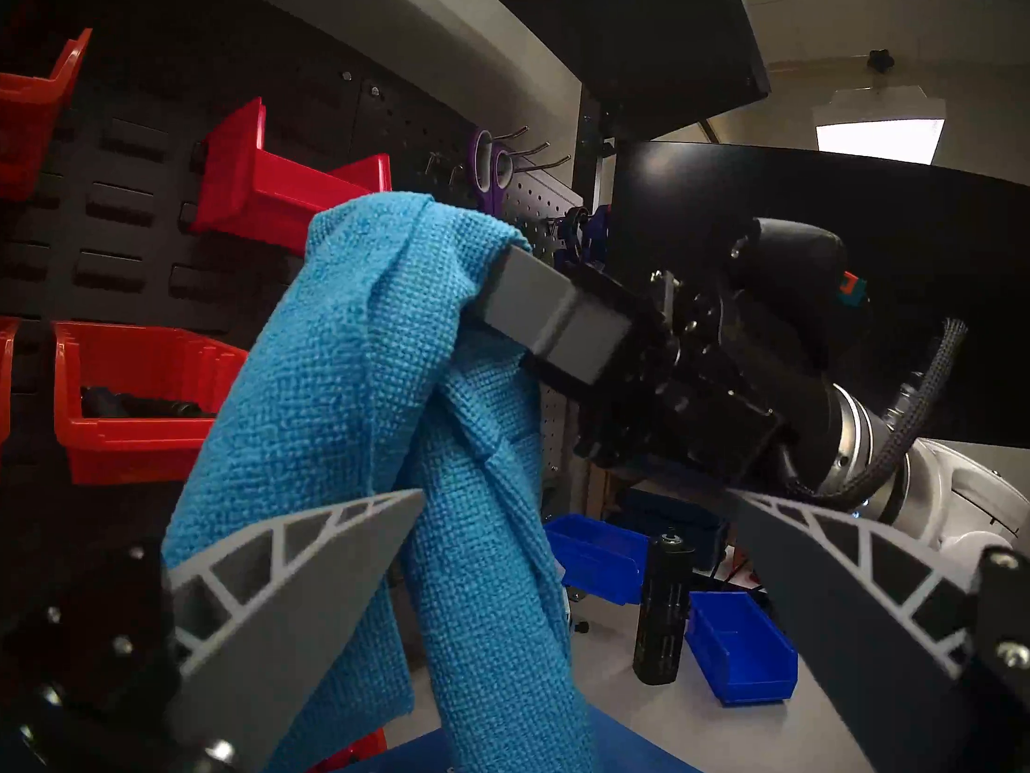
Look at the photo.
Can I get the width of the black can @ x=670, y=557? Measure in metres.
0.065 metres.
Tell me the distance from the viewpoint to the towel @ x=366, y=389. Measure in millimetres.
109 millimetres.
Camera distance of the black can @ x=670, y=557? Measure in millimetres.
587 millimetres.
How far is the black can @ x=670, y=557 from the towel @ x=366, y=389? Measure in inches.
22.2 inches.
